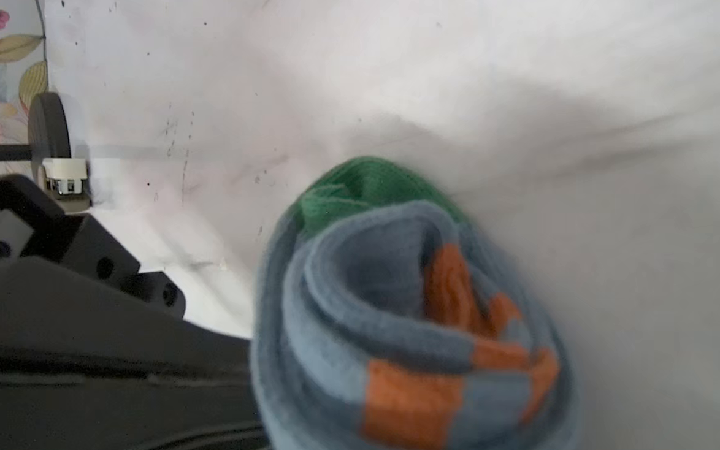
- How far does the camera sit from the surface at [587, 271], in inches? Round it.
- About 3 in.
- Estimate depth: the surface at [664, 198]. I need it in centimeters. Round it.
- About 6 cm.
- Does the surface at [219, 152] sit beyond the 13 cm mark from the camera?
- Yes.
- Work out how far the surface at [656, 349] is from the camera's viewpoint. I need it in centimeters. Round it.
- About 7 cm.
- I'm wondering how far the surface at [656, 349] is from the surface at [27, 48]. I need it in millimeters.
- About 653 mm.
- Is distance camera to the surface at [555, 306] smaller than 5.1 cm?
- No.
